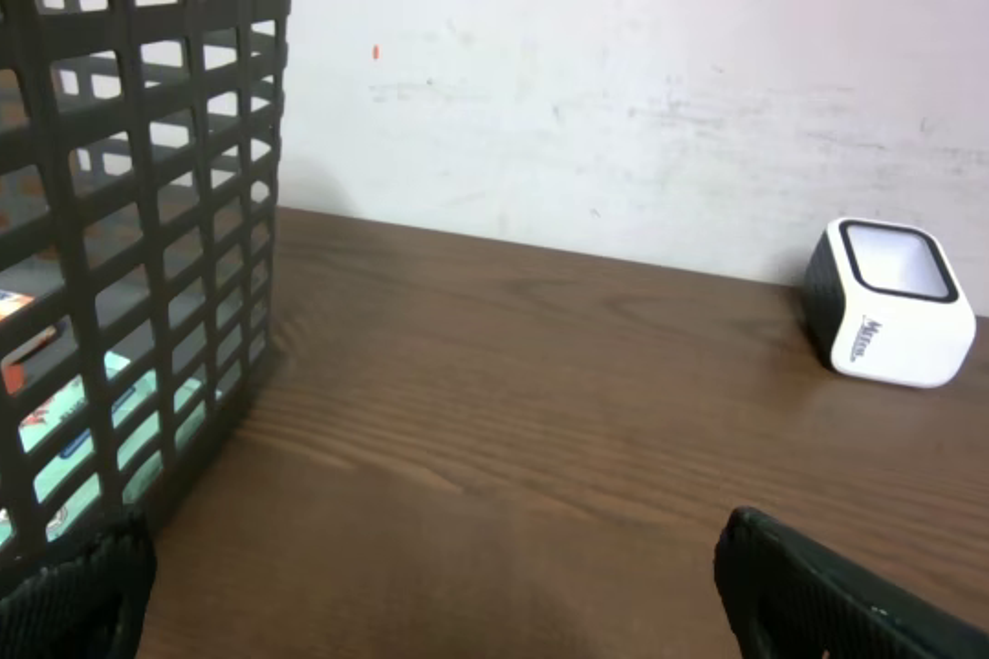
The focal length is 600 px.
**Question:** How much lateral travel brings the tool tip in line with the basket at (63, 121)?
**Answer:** 9.4 cm to the left to line up with the basket at (63, 121).

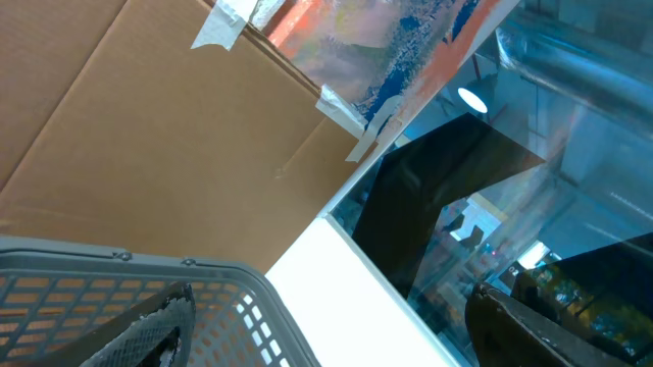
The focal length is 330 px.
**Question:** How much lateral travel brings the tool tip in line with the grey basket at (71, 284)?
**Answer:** 30.6 cm to the left to line up with the grey basket at (71, 284).

